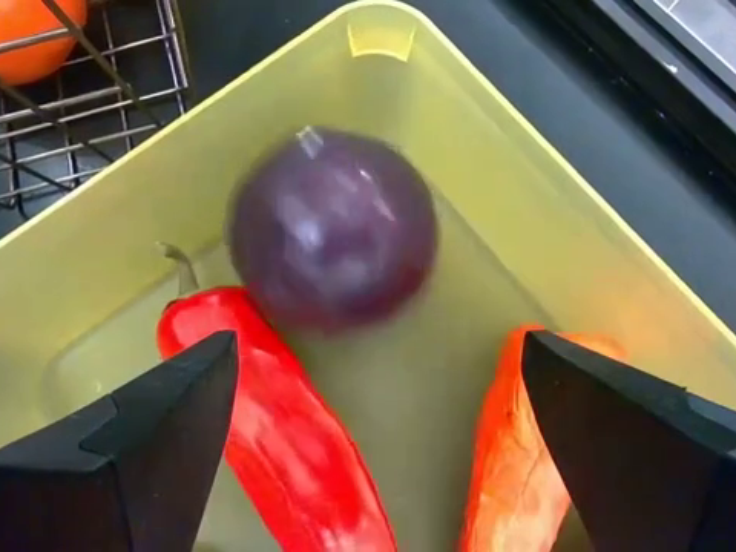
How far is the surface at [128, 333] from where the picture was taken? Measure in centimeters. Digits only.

18.7

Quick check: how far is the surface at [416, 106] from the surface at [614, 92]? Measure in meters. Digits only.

0.102

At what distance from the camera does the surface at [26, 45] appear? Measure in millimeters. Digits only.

168

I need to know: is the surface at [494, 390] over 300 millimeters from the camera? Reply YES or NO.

NO

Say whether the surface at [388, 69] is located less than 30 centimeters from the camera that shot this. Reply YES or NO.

YES

